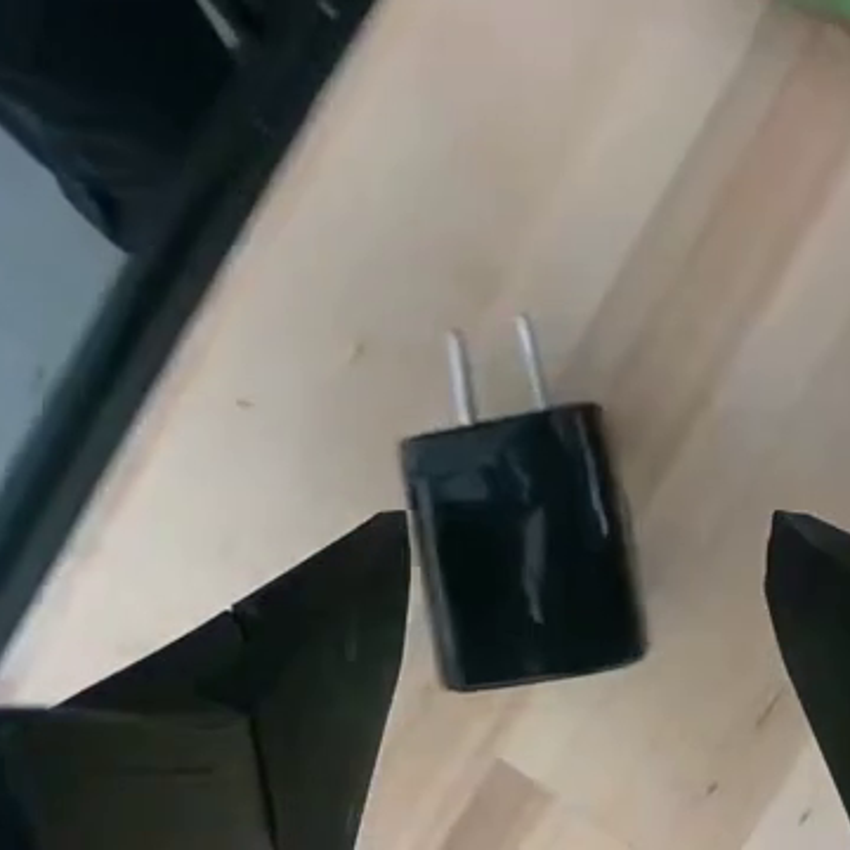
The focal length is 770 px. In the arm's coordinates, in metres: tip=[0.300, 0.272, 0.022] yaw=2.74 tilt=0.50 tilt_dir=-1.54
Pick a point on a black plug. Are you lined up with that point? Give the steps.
Black plug: at (522, 544)
Where the gripper would land: (605, 553)
Gap right in the picture ≈ -0.012 m
Gap up in the picture ≈ 0.002 m
Picture right, in the arm's axes = (cos(yaw), sin(yaw)) = (cos(2.74), sin(2.74)) = (-0.920, 0.391)
Picture up, in the arm's axes = (-sin(yaw), cos(yaw)) = (-0.391, -0.920)
Move = gap right · picture right + gap up · picture up = -0.012 · (-0.920, 0.391) + 0.002 · (-0.391, -0.920) = (0.010, -0.007) m
Goal = tip + move = (0.300, 0.272) + (0.010, -0.007) = (0.310, 0.265) m
Length of the move = √(0.010² + (-0.007)²) = 0.012 m
Lined up (within 0.02 m)? 0.012 < 0.02, so yes
